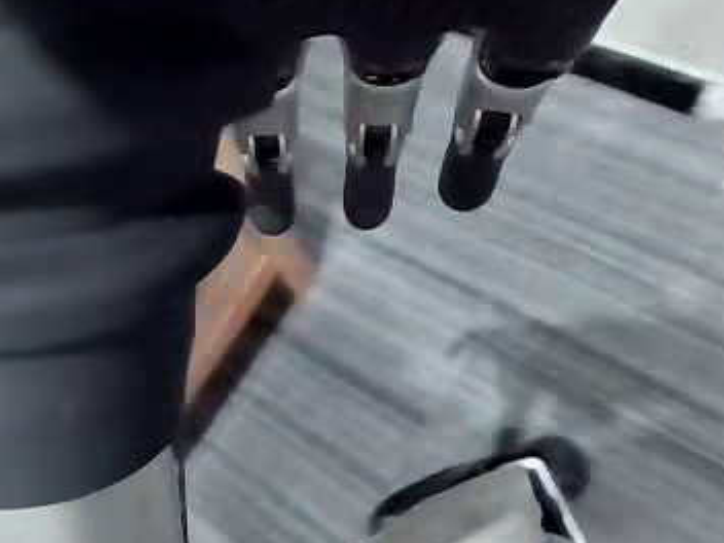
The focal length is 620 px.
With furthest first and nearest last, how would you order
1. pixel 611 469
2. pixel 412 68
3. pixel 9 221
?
pixel 611 469 → pixel 412 68 → pixel 9 221

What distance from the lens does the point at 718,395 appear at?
1.949ft

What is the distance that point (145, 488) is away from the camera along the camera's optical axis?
7.3cm

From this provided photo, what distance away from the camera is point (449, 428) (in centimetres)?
61.7

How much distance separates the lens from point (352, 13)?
0.065 m

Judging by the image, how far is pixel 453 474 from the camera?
59.9 cm

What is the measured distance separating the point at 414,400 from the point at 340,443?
0.088 m

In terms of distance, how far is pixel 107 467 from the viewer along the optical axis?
68mm

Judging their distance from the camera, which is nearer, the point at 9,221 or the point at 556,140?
the point at 9,221

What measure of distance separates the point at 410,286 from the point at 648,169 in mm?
259

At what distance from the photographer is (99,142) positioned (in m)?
0.052

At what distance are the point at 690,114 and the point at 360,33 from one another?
2.398ft

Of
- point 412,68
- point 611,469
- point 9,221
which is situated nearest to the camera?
point 9,221

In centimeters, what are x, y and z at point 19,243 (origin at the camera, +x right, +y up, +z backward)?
(-3.1, 0.3, -5.5)

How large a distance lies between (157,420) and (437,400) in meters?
0.575

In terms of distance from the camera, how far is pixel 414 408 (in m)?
0.628

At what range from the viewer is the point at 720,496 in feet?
1.836

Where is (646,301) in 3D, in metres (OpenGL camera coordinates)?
(0.267, -0.032, -0.637)

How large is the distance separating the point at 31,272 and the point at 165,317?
1.5cm

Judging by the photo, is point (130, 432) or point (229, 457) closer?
point (130, 432)

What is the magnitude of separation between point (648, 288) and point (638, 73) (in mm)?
247

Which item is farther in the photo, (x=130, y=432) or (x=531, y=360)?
(x=531, y=360)

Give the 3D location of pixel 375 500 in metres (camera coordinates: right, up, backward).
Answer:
(0.014, -0.229, -0.605)
